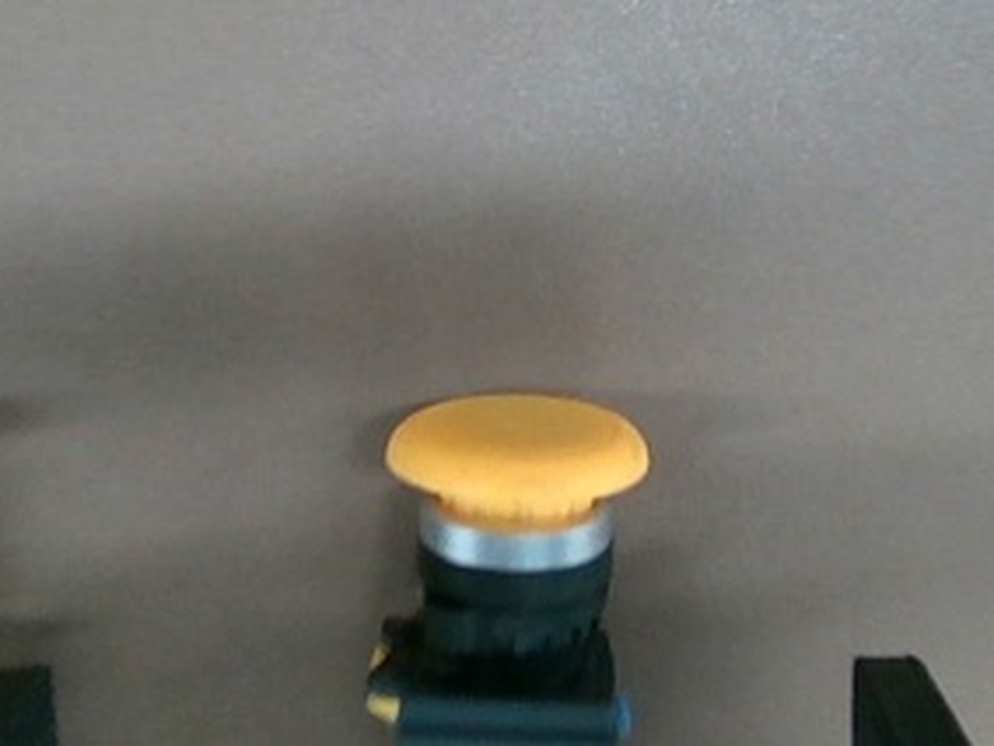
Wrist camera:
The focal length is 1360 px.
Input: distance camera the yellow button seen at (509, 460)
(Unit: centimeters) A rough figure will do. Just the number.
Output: 20
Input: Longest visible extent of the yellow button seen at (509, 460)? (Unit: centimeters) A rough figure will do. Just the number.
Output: 4
